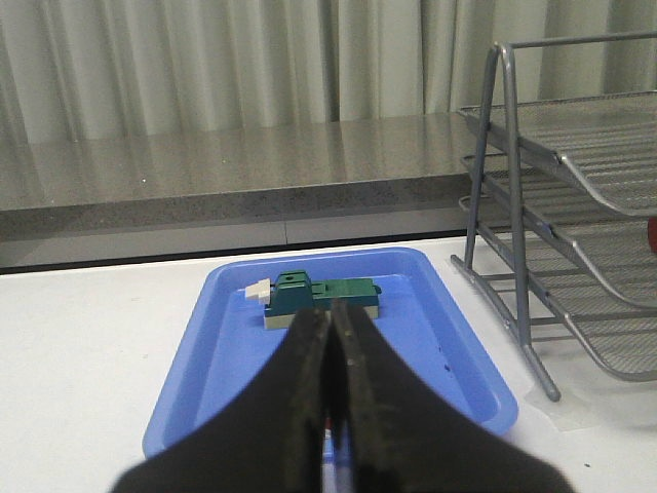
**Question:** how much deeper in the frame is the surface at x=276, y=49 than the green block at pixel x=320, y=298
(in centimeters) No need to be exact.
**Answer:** 64

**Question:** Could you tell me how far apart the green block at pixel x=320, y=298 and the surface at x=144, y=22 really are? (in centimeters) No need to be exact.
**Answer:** 91

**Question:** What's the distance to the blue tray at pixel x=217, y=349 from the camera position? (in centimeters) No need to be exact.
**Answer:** 49

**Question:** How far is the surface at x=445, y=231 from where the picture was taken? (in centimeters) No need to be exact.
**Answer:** 75

